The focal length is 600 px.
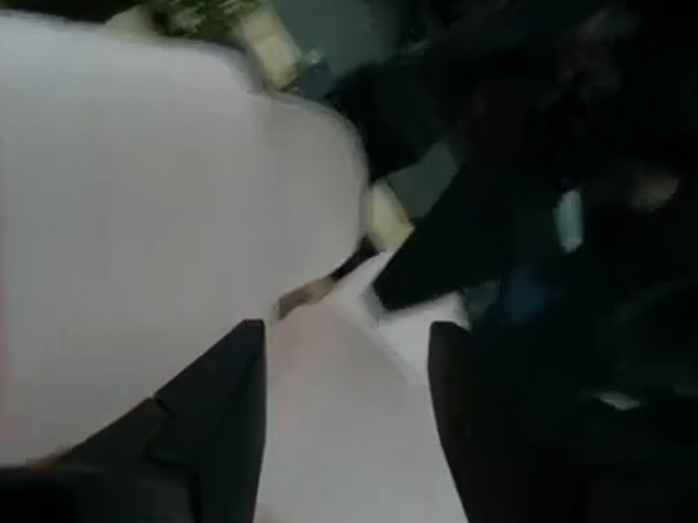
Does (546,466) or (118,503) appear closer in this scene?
(118,503)

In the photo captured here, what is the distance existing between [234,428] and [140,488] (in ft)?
0.098

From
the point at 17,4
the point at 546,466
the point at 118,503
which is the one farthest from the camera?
the point at 17,4

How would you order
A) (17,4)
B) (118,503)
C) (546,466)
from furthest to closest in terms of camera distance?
(17,4) → (546,466) → (118,503)

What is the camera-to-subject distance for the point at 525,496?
2.90 inches

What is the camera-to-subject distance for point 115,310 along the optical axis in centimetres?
14.0

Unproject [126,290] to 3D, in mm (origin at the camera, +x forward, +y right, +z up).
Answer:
(142, -55, -7)

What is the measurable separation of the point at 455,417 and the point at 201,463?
0.046 meters

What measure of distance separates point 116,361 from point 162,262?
2.7cm

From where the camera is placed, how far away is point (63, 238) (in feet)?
0.418

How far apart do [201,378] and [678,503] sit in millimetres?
55

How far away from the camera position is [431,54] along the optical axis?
20.6 centimetres

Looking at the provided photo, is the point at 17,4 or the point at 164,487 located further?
the point at 17,4

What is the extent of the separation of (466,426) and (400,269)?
101 mm

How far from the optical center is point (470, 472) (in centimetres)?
8.9

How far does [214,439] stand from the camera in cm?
6.5

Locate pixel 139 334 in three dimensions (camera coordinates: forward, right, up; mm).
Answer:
(147, -53, -18)

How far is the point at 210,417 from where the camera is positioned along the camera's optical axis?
0.068m

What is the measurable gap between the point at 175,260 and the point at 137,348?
0.025m

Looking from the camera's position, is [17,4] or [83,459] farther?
[17,4]

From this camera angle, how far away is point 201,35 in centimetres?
34.0

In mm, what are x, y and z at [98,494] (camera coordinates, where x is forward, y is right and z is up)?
(36, -16, -15)

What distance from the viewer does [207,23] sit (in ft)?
1.098
